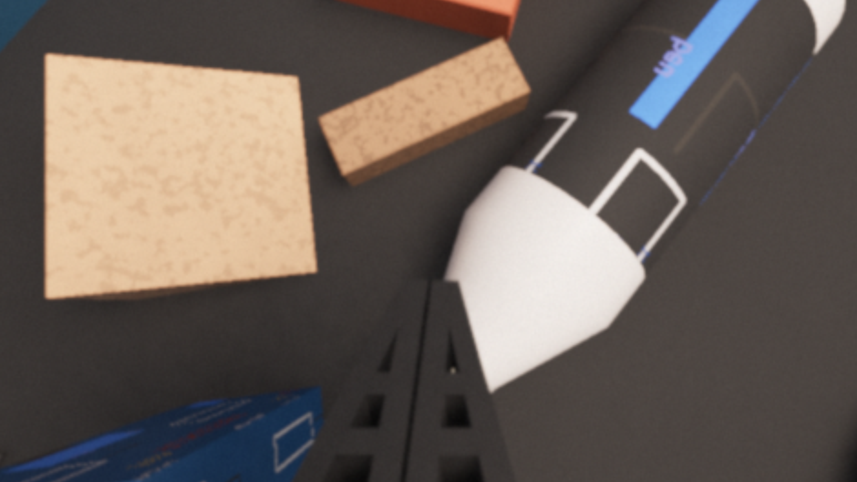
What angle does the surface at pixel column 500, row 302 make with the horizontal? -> 23°.
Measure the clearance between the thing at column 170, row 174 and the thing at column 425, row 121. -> 1.1 cm.
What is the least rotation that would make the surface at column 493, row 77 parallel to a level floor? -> 0°.
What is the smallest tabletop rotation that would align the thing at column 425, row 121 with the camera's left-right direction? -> 24°.
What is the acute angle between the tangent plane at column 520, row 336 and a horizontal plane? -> 33°.
